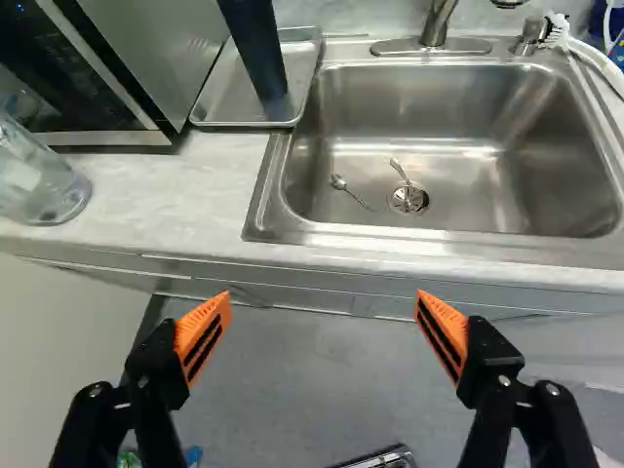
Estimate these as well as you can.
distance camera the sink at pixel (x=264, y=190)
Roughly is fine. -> The depth is 0.41 meters.
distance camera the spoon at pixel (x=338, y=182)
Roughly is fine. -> The depth is 0.65 meters.
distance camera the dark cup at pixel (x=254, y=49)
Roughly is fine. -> The depth is 0.41 meters.
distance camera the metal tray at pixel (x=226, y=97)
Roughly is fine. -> The depth is 0.52 meters.
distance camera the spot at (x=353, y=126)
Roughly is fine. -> The depth is 0.65 meters.
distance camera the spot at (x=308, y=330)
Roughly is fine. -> The depth is 1.16 meters.
